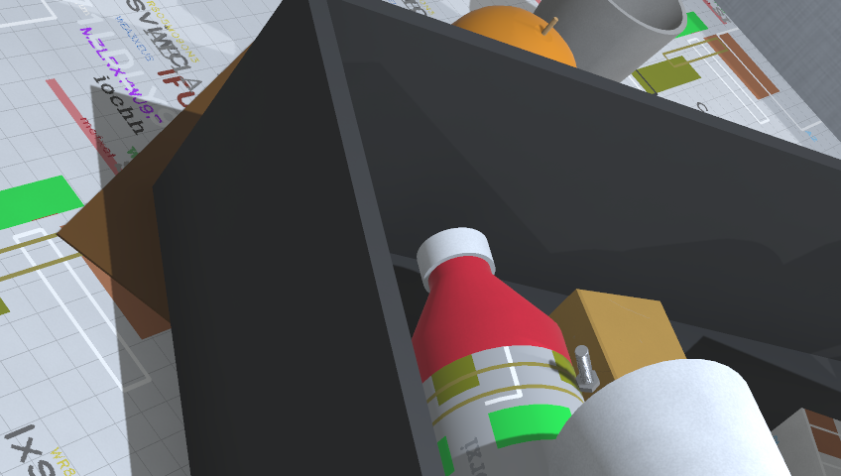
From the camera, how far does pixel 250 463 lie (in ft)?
1.61

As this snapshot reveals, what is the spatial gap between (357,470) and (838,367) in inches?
17.36

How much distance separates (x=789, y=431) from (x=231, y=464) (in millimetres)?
315

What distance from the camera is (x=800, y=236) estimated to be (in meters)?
0.71

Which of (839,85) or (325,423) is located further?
(839,85)

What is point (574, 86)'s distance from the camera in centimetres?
59.6

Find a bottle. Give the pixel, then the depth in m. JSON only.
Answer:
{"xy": [488, 364], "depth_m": 0.553}

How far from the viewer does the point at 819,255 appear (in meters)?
0.73

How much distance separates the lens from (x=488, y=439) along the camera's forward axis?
53.5 cm

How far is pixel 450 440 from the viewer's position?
1.785 ft

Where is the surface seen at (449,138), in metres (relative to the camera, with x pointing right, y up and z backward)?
(0.012, 0.040, -0.605)

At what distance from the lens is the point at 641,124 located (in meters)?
0.62

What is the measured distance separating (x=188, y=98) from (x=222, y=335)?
16.0 centimetres

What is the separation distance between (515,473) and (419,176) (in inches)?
5.74

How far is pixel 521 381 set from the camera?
1.799ft

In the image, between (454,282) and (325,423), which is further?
(454,282)

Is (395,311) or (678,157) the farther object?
(678,157)

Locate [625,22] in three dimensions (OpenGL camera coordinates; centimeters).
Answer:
(10.0, 10.5, -74.2)
